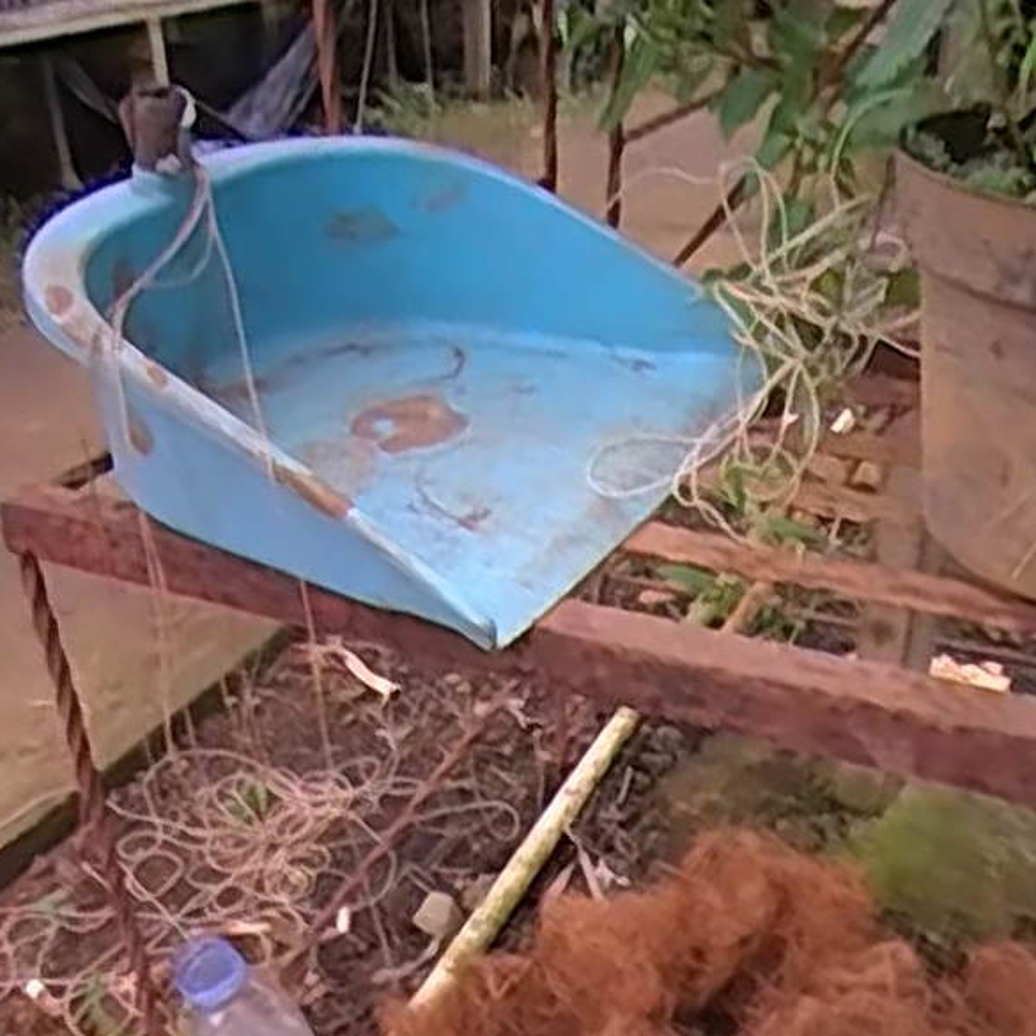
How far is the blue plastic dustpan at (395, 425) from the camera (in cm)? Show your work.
Endpoints: (29, 238), (669, 492)
True size ≈ 25.9 cm
Size in the image = sqrt((669 - 29)^2 + (492 - 238)^2) = 689 px
Focal length ≈ 1360 px
Depth = focal length * true size / size in the image = 1360 * 25.9 / 689 = 51.1 cm
